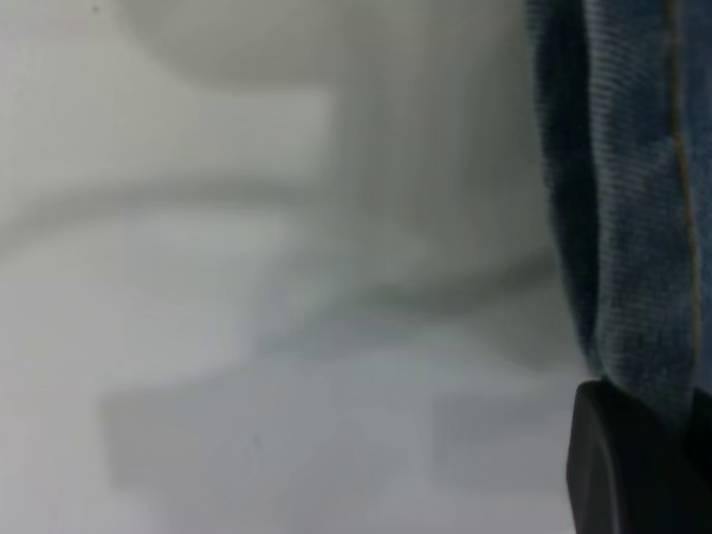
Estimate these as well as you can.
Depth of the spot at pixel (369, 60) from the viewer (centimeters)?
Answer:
~13.1 cm
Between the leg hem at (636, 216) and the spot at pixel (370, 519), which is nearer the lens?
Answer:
the leg hem at (636, 216)
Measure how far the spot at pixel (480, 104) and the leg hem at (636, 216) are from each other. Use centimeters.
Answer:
~3.7 cm
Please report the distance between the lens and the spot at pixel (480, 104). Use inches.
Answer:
~5.3 in
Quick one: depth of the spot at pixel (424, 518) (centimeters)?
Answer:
~16.0 cm
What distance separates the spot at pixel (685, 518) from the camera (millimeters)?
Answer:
~86 mm
